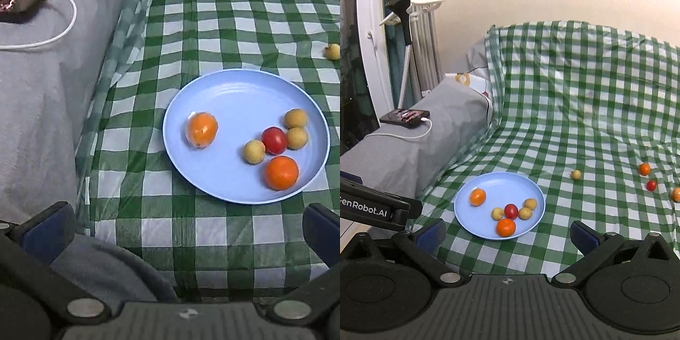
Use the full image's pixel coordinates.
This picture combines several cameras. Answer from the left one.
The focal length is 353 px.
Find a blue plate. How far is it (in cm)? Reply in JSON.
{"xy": [229, 98], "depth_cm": 44.9}
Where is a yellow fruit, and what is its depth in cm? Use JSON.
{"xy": [333, 51], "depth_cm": 50.6}
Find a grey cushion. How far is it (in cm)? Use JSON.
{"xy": [12, 88], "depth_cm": 29.4}
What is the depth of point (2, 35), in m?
0.318
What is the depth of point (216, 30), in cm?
54.3
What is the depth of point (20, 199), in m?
0.268
